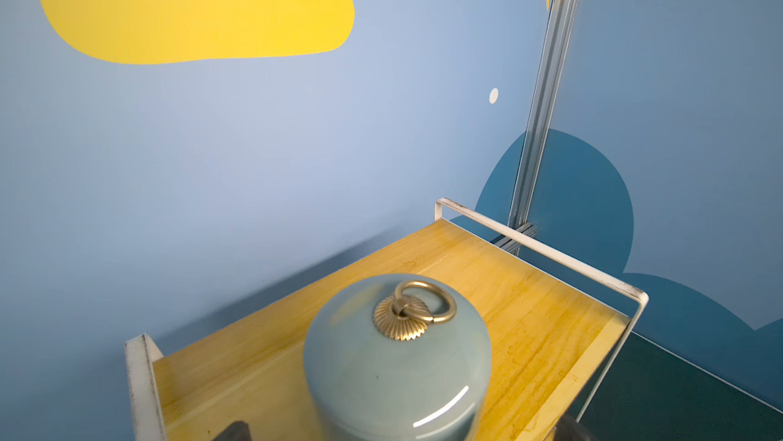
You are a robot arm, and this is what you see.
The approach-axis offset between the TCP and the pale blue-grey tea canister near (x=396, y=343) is 0.022 m.
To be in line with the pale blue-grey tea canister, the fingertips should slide 0.002 m to the left.
